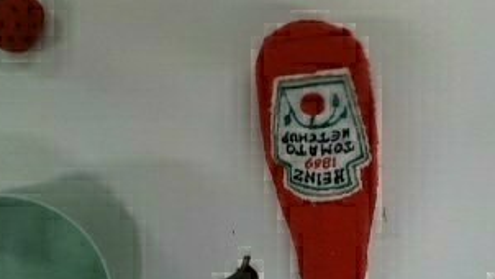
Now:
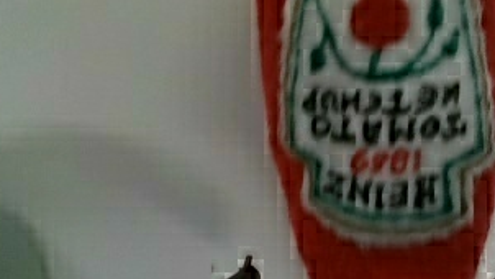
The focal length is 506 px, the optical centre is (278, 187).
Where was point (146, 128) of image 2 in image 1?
[217, 149]
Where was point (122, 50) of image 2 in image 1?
[202, 108]
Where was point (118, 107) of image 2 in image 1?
[202, 138]
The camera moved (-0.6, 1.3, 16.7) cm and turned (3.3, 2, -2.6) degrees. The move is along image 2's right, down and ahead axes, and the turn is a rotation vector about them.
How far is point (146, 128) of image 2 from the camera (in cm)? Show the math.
In image 1: (217, 149)
Lens distortion: small
Without the rotation = (217, 149) rotated by (-3.3, -2, 2.6) degrees = (200, 175)
Disparity in x = 200 - 146 = 54 px
Pixels from centre = 200 - 278 = -78 px
Depth = (focal length * move right - pixels from centre * move ahead) / disparity = (506 * (-0.6) - (-78) * 16.7) / 54 = (-303.6 - (-1302.6)) / 54 = 999 / 54 = 18.5 cm
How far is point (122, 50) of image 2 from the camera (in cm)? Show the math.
In image 1: (202, 108)
Lens distortion: small
Without the rotation = (202, 108) rotated by (-3.3, -2, 2.6) degrees = (187, 133)
Disparity in y = 133 - 50 = 83 px
Pixels from centre = 133 - 187 = -54 px
Depth = (focal length * move down - pixels from centre * move ahead) / disparity = (506 * 1.3 - (-54) * 16.7) / 83 = (657.8 - (-901.8)) / 83 = 1559.6 / 83 = 18.8 cm
